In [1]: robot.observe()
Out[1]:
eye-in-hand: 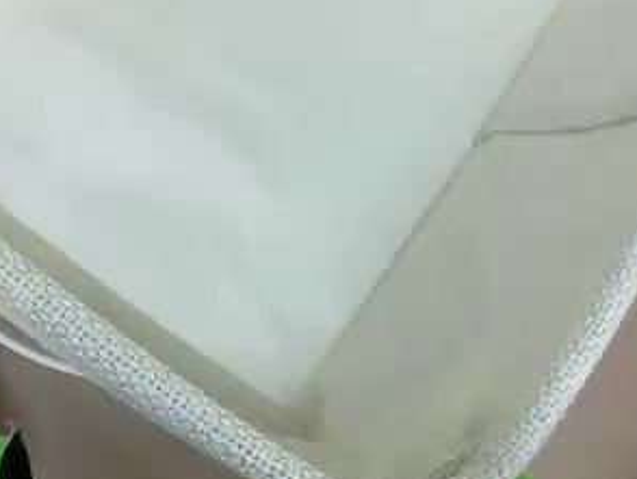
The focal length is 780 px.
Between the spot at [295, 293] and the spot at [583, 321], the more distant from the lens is the spot at [295, 293].
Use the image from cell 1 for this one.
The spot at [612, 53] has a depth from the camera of 22.3 cm.
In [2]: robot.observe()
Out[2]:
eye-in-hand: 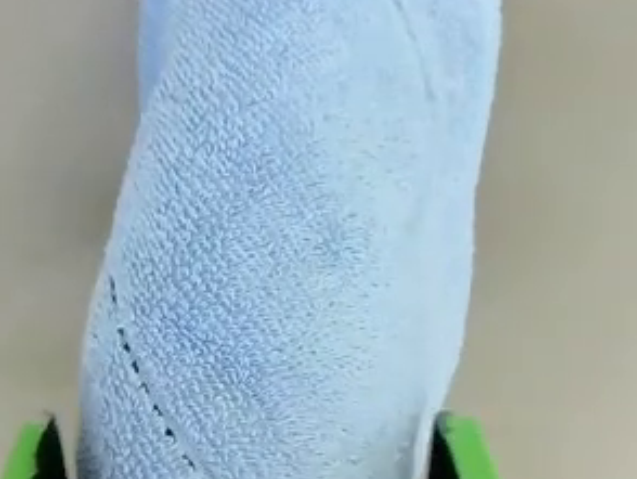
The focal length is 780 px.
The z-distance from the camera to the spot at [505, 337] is 26.0 cm.
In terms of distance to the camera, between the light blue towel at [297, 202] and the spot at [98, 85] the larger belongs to the spot at [98, 85].
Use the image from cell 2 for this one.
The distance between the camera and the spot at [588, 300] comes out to 25.7 cm.
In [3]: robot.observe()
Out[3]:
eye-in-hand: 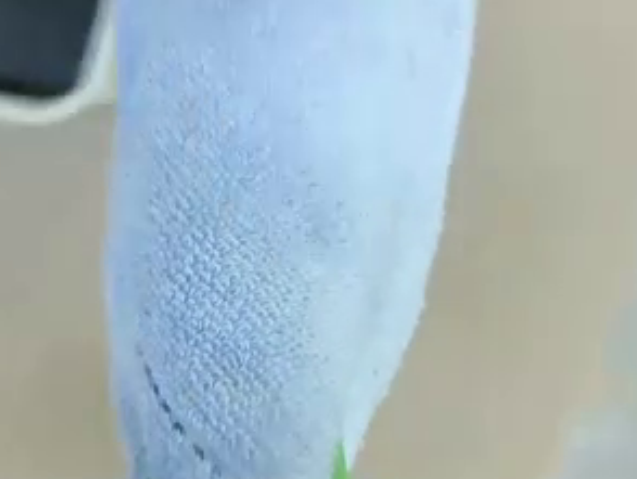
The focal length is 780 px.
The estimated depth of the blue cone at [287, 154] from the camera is 12.5 cm.
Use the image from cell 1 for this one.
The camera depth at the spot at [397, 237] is 26.7 cm.
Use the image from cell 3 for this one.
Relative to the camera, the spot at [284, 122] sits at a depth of 12.6 cm.
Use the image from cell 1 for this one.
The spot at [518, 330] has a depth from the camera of 15.8 cm.
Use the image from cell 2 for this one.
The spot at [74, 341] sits 25.3 cm from the camera.
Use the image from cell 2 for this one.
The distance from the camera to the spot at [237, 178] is 12.6 cm.
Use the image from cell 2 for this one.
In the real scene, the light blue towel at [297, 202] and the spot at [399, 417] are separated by 4.0 cm, point to point.
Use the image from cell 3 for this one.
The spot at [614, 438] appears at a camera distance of 164.9 cm.
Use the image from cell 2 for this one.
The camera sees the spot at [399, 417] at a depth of 13.1 cm.
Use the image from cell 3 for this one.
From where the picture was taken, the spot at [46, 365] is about 48.7 cm away.
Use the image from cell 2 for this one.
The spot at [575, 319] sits 25.9 cm from the camera.
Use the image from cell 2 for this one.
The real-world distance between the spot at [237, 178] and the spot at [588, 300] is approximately 17.1 cm.
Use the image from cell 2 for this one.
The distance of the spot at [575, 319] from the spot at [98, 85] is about 17.3 cm.
